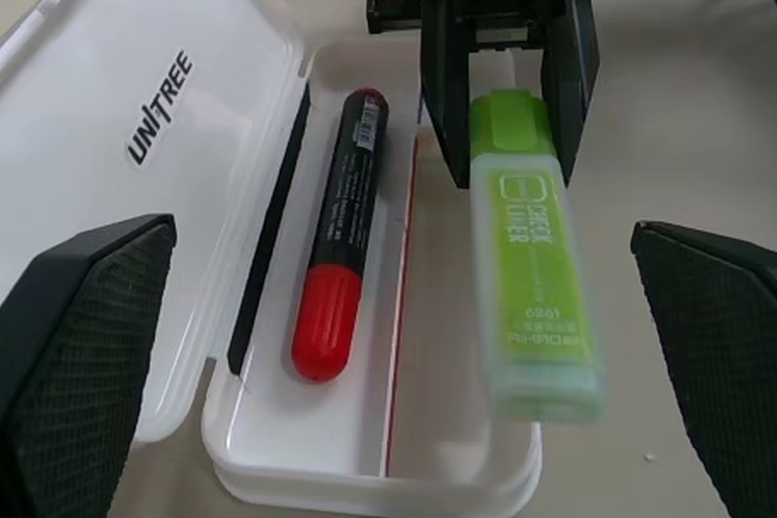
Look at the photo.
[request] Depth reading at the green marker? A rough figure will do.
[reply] about 15 cm
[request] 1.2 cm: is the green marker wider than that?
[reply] yes
